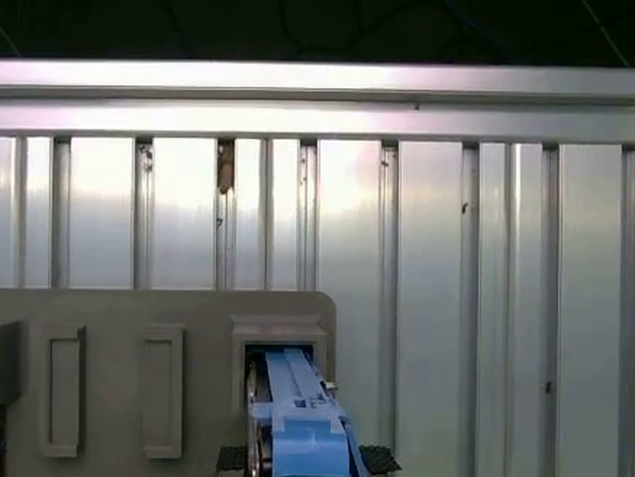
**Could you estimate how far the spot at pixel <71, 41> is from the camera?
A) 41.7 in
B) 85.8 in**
A

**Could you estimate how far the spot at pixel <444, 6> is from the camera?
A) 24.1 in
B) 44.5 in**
B

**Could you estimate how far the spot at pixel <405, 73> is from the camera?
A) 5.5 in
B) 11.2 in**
B

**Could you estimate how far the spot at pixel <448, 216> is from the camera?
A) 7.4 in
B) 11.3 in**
B

